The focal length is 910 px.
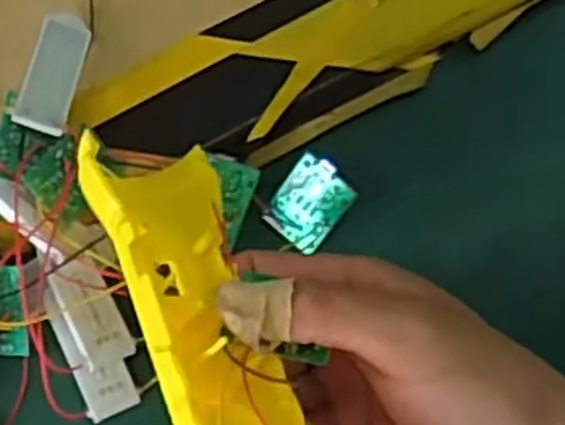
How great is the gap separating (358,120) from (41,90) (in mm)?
129

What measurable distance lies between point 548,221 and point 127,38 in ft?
0.604

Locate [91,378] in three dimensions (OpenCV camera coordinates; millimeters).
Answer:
(-75, 65, 351)

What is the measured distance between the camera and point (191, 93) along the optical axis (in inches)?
14.72

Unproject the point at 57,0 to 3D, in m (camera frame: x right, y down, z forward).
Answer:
(-0.095, -0.088, 0.381)

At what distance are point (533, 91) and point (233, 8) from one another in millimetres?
124

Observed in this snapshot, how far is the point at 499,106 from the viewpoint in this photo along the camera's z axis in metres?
0.381

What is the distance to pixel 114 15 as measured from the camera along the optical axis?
380mm

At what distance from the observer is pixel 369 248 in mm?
378

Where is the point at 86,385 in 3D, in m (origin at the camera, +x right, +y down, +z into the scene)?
(-0.077, 0.068, 0.351)

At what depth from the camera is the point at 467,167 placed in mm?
381

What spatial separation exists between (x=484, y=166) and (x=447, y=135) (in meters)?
0.019

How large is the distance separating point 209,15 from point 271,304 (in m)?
0.155

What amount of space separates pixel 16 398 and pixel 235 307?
139mm

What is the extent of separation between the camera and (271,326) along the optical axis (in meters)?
0.271

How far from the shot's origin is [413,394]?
0.269 m

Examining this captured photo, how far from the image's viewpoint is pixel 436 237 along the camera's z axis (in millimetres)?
378

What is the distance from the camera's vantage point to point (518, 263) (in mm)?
372
